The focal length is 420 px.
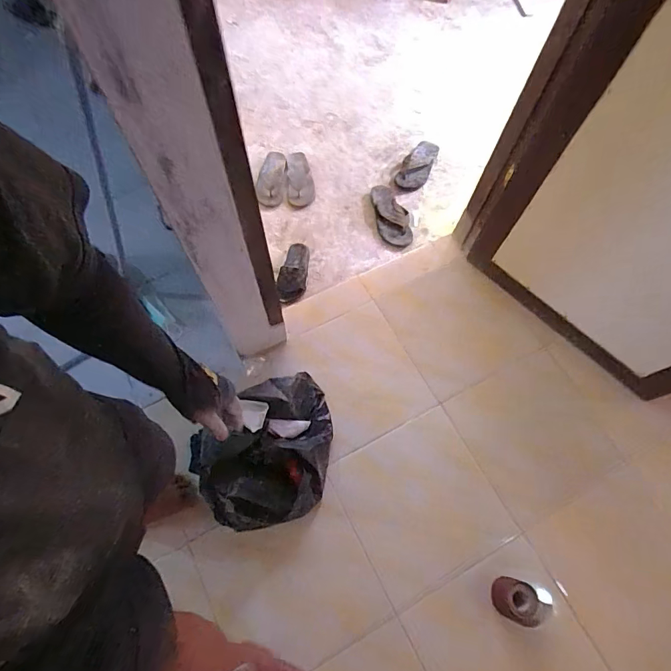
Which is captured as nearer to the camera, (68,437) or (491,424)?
(68,437)

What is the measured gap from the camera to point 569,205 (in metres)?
1.168

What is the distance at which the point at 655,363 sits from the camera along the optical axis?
120.6 cm

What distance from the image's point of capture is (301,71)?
75.16 inches

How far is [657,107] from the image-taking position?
0.885 meters

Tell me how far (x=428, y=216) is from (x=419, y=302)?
36.2 cm

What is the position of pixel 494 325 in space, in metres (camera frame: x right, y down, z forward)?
(0.531, -0.032, 1.417)

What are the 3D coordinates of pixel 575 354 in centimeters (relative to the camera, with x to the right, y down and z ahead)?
(74.9, 6.0, 132.4)

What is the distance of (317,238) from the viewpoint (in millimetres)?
1536

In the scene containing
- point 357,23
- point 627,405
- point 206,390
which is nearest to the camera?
point 206,390

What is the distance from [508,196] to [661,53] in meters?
0.517

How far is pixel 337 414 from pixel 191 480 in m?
0.446

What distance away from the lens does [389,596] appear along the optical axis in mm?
1069

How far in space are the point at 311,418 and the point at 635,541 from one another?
0.961 meters

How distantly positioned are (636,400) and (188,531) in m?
1.328

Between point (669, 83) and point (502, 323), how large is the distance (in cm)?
74.2

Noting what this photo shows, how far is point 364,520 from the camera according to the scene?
114.8 centimetres

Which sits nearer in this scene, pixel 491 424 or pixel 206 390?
pixel 206 390

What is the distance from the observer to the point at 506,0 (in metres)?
2.143

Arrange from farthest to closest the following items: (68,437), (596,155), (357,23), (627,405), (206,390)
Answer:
1. (357,23)
2. (627,405)
3. (596,155)
4. (206,390)
5. (68,437)

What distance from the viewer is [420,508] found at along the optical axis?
3.819 feet

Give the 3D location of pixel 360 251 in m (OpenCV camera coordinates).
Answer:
(0.089, -0.298, 1.503)

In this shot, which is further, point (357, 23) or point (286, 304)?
point (357, 23)
